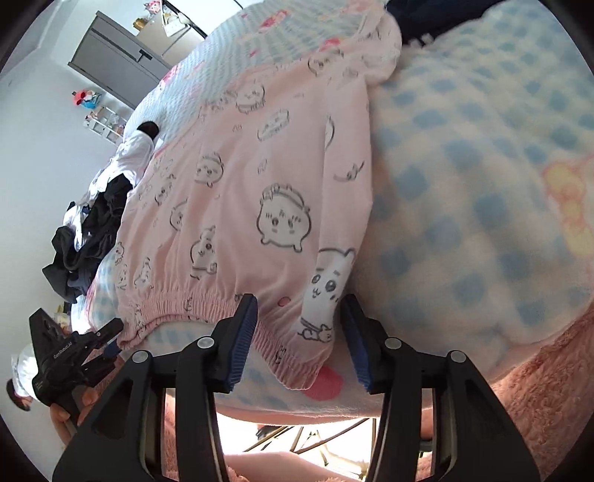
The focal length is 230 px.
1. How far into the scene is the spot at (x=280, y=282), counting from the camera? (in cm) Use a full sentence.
Relative to the camera, the spot at (x=280, y=282) sits at a depth of 12.7 cm.
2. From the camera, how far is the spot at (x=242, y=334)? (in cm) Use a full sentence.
The photo places the spot at (x=242, y=334) at a depth of 8.8 cm.
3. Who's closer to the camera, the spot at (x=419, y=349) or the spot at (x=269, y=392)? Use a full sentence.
Of the spot at (x=269, y=392) and the spot at (x=419, y=349), the one nearer the lens is the spot at (x=419, y=349).
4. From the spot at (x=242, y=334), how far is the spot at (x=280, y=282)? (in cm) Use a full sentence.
From the spot at (x=242, y=334) to the spot at (x=280, y=282) it is 4.4 cm.
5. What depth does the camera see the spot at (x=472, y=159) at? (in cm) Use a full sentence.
From the viewpoint of this photo, the spot at (x=472, y=159) is 7.9 cm away.
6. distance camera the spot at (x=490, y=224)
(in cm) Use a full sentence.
The estimated depth of the spot at (x=490, y=224) from the camera is 7.4 cm.
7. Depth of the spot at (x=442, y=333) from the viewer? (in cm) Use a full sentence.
The distance between the lens and the spot at (x=442, y=333) is 8.0 cm.
